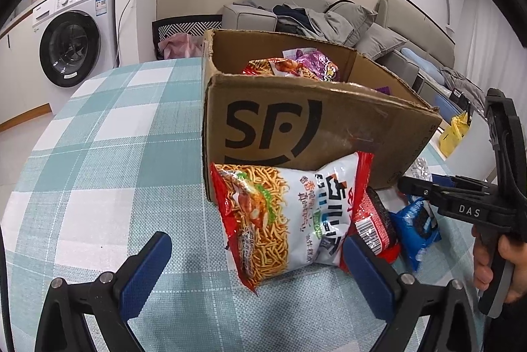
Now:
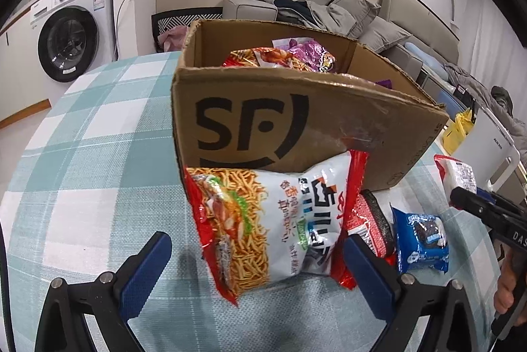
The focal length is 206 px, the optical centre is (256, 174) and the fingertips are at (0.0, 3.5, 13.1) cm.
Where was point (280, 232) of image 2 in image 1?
[299, 221]
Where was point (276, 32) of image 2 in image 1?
[284, 43]
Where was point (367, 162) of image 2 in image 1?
[372, 162]
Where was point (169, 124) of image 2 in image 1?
[182, 127]
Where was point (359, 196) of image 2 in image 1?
[365, 192]
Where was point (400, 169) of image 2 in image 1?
[399, 168]
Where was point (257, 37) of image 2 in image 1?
[267, 47]
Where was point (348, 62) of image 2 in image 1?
[349, 70]
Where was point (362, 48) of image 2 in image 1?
[362, 57]
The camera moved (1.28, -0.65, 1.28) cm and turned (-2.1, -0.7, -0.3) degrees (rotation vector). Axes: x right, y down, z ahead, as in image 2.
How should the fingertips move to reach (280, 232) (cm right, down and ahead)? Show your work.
In image 1: (299, 221)
Lens distortion: small
Without the rotation = (299, 221) rotated by (2.1, 0.7, 0.3) degrees = (301, 213)
Shift in x = 301 - 280 = 21 px
Pixels from centre = 301 - 256 = 45 px
Depth = (focal length * move right - pixels from centre * move ahead) / shift = (206 * 1.28 - 45 * 1.28) / 21 = (263.68 - 57.6) / 21 = 206.08 / 21 = 9.8 cm
Right of the camera = (x - centre x) * depth / focal length = (280 - 256) * 9.8 / 206 = 1.1 cm
Down from the camera = (y - centre y) * depth / focal length = (232 - 174) * 9.8 / 206 = 2.8 cm
From the fingertips = (right, down, depth) - fingertips = (1.1, 2.8, 9.8) - (0.0, 3.5, 13.1) = (1.1, -0.7, -3.3) cm
Would the fingertips close on that exact spot? maybe
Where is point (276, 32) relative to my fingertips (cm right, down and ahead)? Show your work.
In image 1: (284, 43)
Lens distortion: too large to triangulate
Depth ~ 18.3 cm
Right of the camera ~ 2.1 cm
Down from the camera ~ -15.2 cm
From the fingertips = (right, down, depth) - fingertips = (2.1, -15.2, 18.3) - (0.0, 3.5, 13.1) = (2.1, -18.7, 5.2) cm
Would the fingertips close on that exact spot? no
